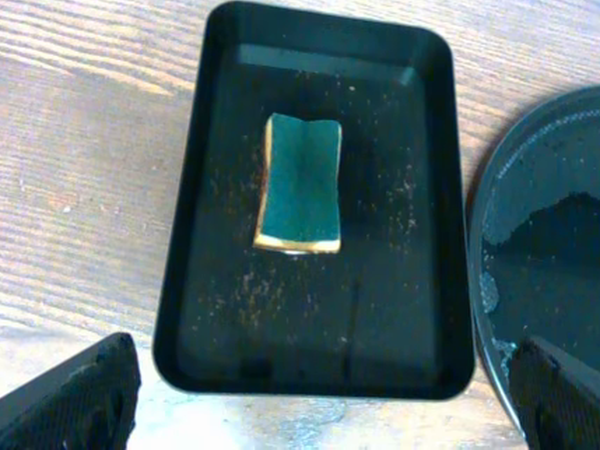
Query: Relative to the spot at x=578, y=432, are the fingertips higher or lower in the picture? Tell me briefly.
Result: In the picture, the fingertips appear higher than the spot at x=578, y=432.
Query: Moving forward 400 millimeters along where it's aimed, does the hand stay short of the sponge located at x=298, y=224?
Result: No
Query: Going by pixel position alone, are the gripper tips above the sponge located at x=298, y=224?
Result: No.
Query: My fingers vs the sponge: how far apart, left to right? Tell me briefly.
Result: About 17 millimeters left.
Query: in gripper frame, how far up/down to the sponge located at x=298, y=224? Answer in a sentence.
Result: Move 70 millimeters down.
